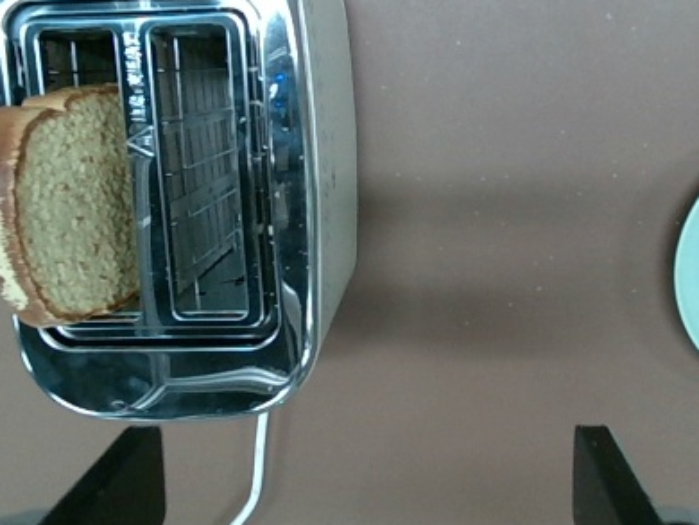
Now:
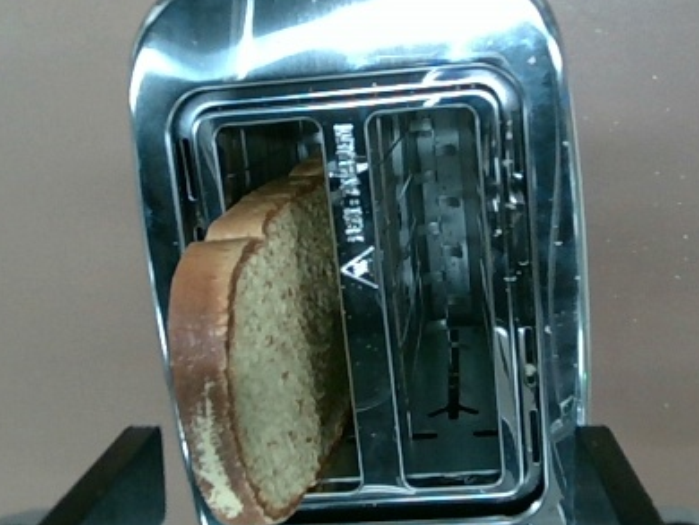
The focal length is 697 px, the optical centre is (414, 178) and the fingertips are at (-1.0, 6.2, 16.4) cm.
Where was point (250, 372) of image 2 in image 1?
[40, 201]
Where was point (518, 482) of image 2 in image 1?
[260, 317]
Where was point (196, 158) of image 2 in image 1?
[23, 54]
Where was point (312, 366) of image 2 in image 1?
[113, 224]
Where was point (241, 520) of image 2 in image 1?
[29, 313]
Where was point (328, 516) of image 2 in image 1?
[116, 339]
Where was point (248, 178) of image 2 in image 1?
[76, 80]
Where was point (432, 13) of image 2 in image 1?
out of view
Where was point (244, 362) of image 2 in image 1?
[34, 192]
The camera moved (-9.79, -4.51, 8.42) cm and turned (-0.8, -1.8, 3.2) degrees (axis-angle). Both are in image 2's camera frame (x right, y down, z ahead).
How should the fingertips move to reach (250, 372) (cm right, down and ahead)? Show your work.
Match in image 1: (40, 201)
Lens distortion: small
Without the rotation = (40, 201) rotated by (0.8, 1.8, -3.2) degrees = (69, 211)
Shift in x = 69 - 250 = -181 px
Pixels from centre = 69 - 414 = -345 px
Depth = (focal length * move right - pixels from centre * move ahead) / shift = (697 * (-9.79) - (-345) * 8.42) / (-181) = (-6823.63 - (-2904.9)) / (-181) = -3918.73 / (-181) = 21.7 cm
Right of the camera = (x - centre x) * depth / focal length = (250 - 414) * 21.7 / 697 = -5.1 cm
Down from the camera = (y - centre y) * depth / focal length = (372 - 178) * 21.7 / 697 = 6.0 cm
From the fingertips = (right, down, depth) - fingertips = (-5.1, 6.0, 21.7) - (-1.0, 6.2, 16.4) = (-4.1, -0.2, 5.3) cm
Would closing now pinch that exact spot? no
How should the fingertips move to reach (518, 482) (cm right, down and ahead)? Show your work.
Match in image 1: (260, 317)
Lens distortion: small
Without the rotation = (260, 317) rotated by (0.8, 1.8, -3.2) degrees = (291, 314)
Shift in x = 291 - 518 = -227 px
Pixels from centre = 291 - 414 = -123 px
Depth = (focal length * move right - pixels from centre * move ahead) / shift = (697 * (-9.79) - (-123) * 8.42) / (-227) = (-6823.63 - (-1035.66)) / (-227) = -5787.97 / (-227) = 25.5 cm
Right of the camera = (x - centre x) * depth / focal length = (518 - 414) * 25.5 / 697 = 3.8 cm
Down from the camera = (y - centre y) * depth / focal length = (482 - 178) * 25.5 / 697 = 11.1 cm
From the fingertips = (right, down, depth) - fingertips = (3.8, 11.1, 25.5) - (-1.0, 6.2, 16.4) = (4.8, 4.9, 9.1) cm
Would closing now pinch that exact spot? no
